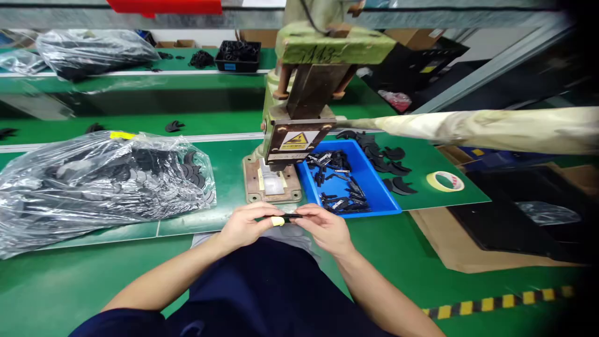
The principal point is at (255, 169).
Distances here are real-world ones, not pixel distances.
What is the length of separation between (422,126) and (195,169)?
0.50 m

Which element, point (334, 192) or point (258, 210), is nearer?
point (258, 210)

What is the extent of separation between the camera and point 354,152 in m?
0.47

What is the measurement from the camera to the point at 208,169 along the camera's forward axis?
486 millimetres

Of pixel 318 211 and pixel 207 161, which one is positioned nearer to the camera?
pixel 318 211

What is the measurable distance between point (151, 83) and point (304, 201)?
1.32 meters

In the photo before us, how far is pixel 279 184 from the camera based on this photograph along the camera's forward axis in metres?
0.40

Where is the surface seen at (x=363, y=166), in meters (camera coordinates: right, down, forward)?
(0.328, -0.011, 0.444)

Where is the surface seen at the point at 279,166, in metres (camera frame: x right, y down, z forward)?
(0.054, -0.007, 0.332)

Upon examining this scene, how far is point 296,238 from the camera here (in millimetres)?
504

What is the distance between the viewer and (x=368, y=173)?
16.84 inches

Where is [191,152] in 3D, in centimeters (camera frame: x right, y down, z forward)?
(-22.5, -7.5, 51.3)

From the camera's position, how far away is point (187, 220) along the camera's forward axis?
40.6 centimetres

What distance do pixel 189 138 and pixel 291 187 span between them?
38.1 cm

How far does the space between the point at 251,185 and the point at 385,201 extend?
364 millimetres

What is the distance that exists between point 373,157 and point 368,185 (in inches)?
6.85

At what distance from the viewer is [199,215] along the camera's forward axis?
412mm

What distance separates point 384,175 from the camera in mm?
491

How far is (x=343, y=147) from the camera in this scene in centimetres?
50.8

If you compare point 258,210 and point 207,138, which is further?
point 207,138

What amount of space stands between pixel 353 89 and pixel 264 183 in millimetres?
789
